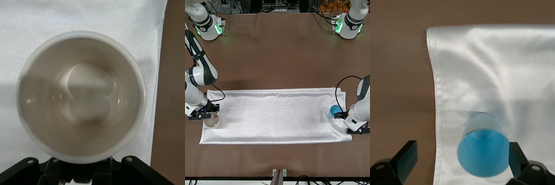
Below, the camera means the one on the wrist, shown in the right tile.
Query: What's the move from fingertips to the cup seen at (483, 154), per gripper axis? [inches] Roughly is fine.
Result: right by 1 / down by 2 / forward by 3
